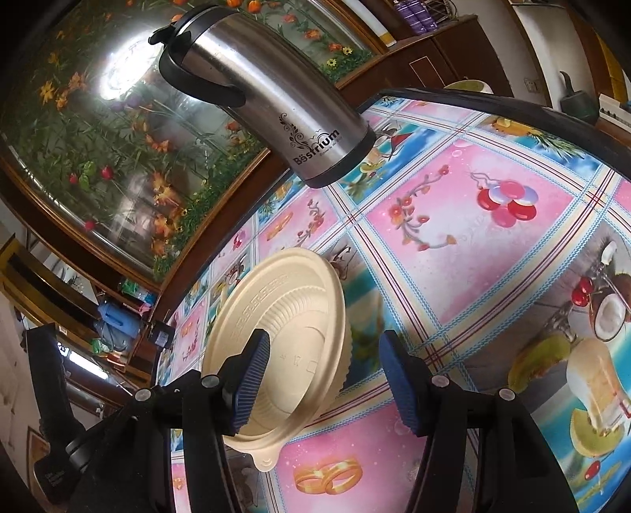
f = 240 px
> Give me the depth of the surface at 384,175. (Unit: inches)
9.0 in
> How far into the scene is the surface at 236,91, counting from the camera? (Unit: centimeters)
18.4 cm
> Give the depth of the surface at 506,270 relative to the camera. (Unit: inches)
4.1 in
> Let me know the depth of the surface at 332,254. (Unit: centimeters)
22.0 cm
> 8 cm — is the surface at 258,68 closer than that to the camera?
no
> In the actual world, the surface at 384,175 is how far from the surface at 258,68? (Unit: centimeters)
18.5 cm
